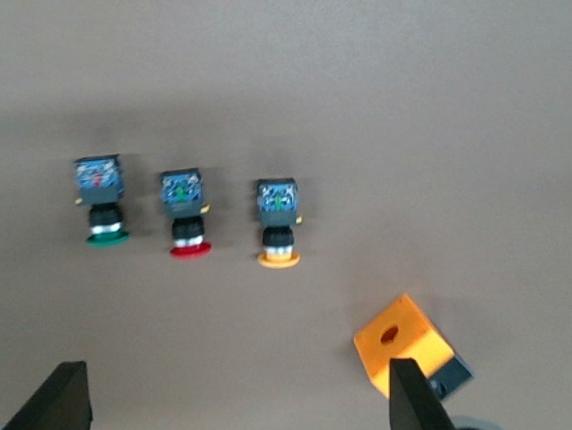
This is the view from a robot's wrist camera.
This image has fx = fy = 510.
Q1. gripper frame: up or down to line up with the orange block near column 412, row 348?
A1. down

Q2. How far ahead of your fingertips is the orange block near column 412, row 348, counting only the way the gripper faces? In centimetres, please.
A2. 26.8

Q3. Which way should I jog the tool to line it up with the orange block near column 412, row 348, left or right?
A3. right

